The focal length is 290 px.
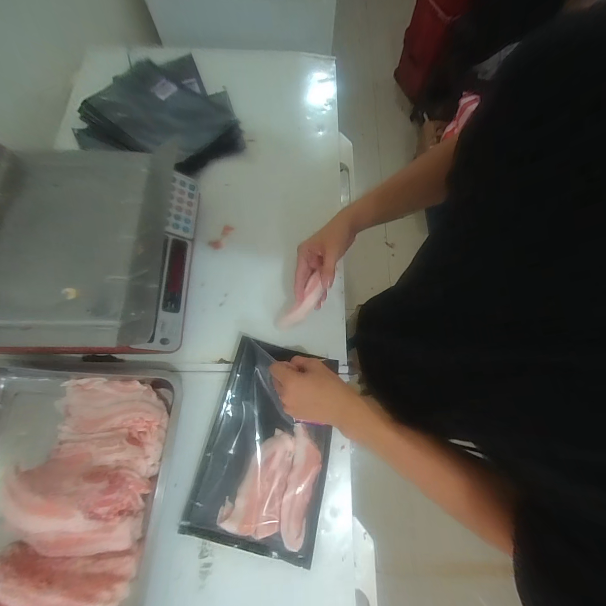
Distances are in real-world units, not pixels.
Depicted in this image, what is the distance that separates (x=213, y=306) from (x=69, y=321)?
21.4 cm

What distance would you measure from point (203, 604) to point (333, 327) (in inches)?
17.75

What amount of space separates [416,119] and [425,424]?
6.885 ft

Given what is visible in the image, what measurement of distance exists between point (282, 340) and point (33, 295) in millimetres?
387

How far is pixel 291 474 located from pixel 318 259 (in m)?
0.35

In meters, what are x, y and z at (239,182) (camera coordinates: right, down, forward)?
(-0.142, -0.271, 0.647)

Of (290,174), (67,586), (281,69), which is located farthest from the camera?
(281,69)

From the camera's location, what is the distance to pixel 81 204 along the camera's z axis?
481mm

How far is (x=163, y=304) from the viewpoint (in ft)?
1.57

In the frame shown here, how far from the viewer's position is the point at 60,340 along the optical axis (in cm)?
40.9

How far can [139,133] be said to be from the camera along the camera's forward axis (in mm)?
660

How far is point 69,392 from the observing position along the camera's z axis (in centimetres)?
48.4

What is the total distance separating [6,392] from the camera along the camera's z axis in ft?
1.59

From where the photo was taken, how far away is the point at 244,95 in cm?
82.1

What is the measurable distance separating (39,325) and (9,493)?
21.6 cm

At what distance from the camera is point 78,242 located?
0.46 m

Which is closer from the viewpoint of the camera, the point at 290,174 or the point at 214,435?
the point at 214,435

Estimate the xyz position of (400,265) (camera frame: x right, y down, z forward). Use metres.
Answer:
(0.572, -0.219, 1.686)

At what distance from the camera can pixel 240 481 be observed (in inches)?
17.98

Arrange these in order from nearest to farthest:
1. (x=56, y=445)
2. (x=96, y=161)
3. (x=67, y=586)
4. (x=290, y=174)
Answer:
(x=67, y=586), (x=56, y=445), (x=96, y=161), (x=290, y=174)

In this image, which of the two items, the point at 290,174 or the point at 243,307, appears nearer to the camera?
the point at 243,307

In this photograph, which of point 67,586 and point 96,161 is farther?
point 96,161

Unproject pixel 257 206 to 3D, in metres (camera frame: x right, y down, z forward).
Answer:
(-0.101, -0.215, 0.641)
